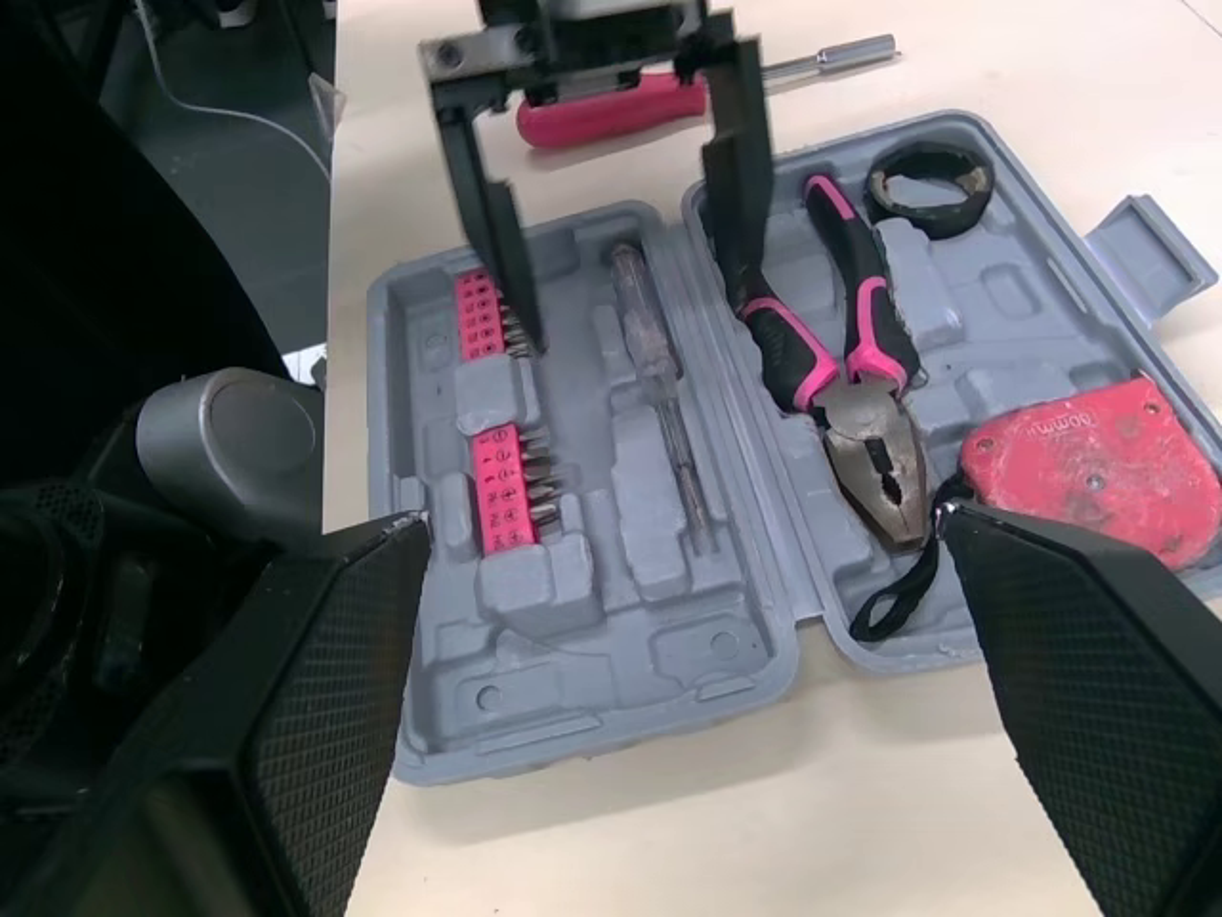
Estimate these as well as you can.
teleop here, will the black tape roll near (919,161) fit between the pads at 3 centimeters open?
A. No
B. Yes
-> A
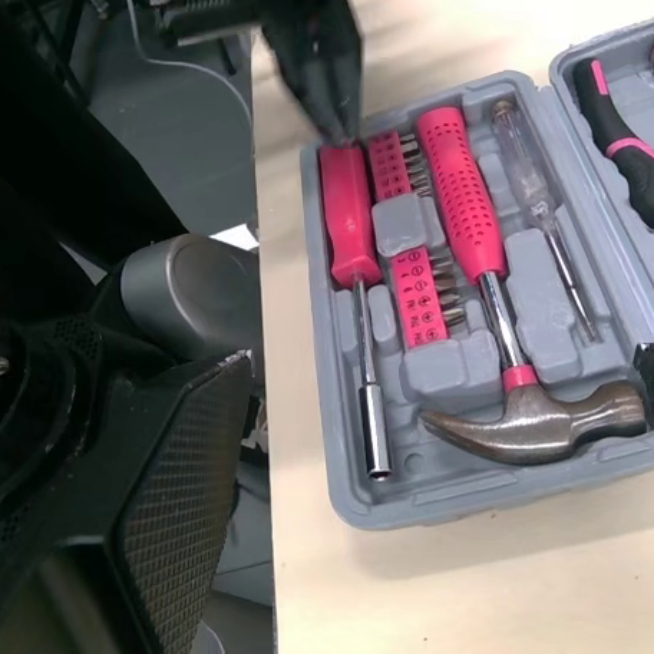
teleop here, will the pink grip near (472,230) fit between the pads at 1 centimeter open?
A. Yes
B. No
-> B
